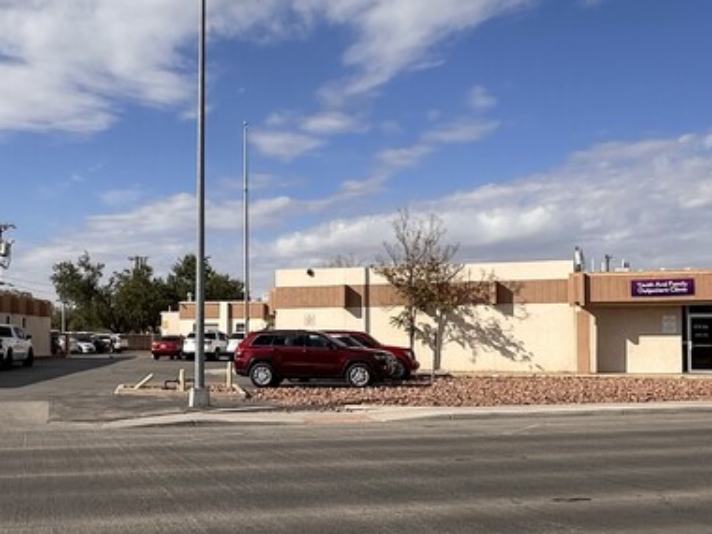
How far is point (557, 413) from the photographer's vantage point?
2200 cm

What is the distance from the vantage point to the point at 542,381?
3279 centimetres

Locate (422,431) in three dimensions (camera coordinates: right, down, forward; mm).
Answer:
(1252, 3162, 18179)

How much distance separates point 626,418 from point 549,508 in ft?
42.2

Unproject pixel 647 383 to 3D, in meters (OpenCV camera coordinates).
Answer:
(9.71, 3.92, 32.49)

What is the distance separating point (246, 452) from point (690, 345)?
2823cm

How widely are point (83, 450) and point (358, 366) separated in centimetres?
1438

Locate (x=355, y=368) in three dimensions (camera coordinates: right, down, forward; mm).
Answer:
(-51, 3025, 28160)

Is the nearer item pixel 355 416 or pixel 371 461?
pixel 371 461

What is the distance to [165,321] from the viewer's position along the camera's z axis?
76.7 metres

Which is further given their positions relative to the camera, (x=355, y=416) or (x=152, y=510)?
(x=355, y=416)

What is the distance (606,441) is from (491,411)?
568cm

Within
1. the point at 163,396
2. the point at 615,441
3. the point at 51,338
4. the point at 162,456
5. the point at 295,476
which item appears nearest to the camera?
the point at 295,476

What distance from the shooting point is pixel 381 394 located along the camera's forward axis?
26452 millimetres

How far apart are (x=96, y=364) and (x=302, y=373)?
23.1 m

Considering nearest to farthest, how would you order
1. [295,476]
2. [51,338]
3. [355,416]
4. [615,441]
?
1. [295,476]
2. [615,441]
3. [355,416]
4. [51,338]

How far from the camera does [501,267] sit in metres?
39.9

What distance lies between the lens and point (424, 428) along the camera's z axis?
19016 mm

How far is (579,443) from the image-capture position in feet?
52.1

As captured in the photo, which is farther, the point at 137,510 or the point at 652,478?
the point at 652,478

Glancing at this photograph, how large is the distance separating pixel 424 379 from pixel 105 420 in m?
15.8

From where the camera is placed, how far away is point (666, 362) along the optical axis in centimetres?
3852

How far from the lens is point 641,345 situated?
38846mm
